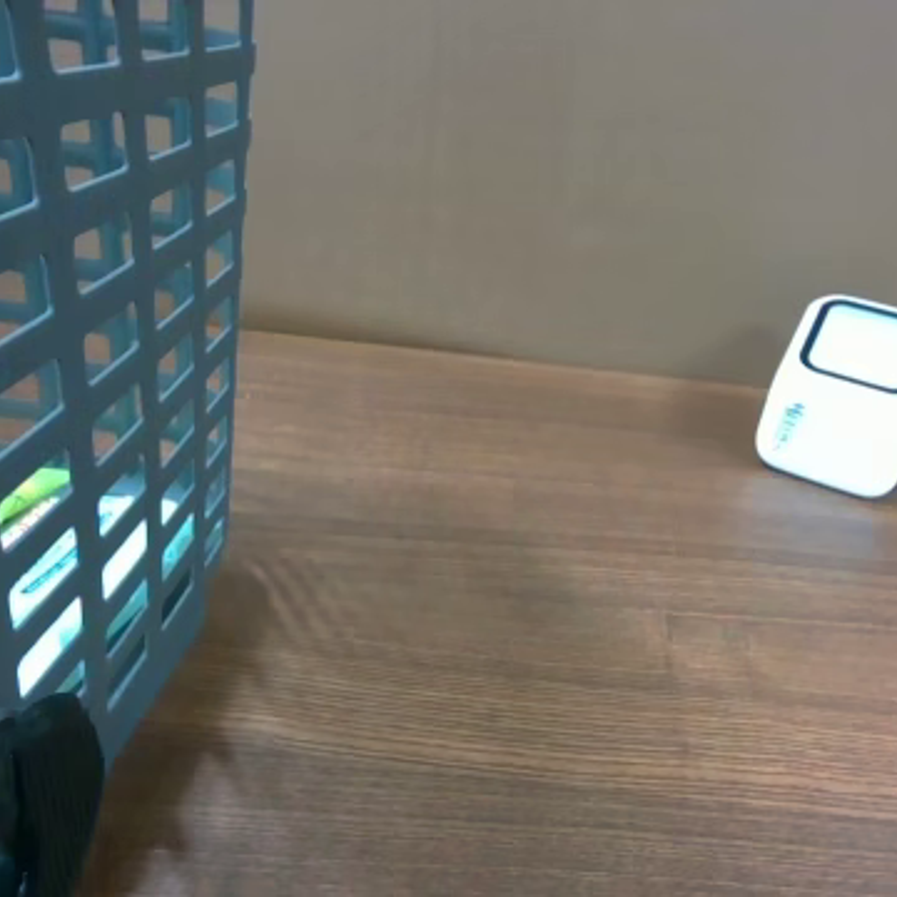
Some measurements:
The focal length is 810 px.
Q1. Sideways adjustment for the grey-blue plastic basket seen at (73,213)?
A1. Left 92mm

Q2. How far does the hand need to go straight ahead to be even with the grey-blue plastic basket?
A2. 103mm

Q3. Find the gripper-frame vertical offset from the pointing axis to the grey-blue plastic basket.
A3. Up 43mm

